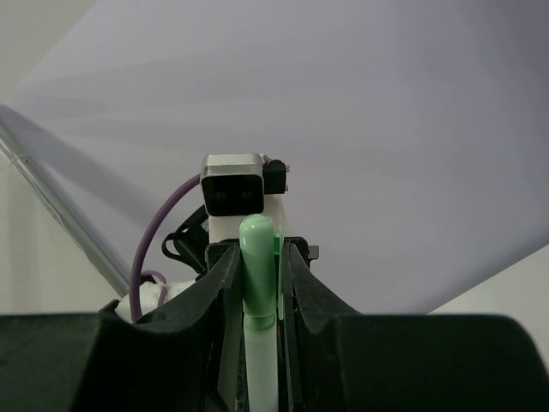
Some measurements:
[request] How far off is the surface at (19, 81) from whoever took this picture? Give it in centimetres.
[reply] Maybe 76.4 cm.
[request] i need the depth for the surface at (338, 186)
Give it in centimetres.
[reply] Depth: 68.9 cm.
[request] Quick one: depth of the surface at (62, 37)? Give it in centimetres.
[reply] Roughly 72.3 cm from the viewpoint.
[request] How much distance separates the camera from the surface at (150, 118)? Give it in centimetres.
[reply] Depth: 72.7 cm.
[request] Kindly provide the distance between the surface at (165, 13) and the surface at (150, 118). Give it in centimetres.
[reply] About 21.0 cm apart.
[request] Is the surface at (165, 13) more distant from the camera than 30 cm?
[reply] yes
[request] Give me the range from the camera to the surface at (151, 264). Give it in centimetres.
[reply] 80.7 cm or so.
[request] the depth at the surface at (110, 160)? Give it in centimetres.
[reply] About 76.6 cm.
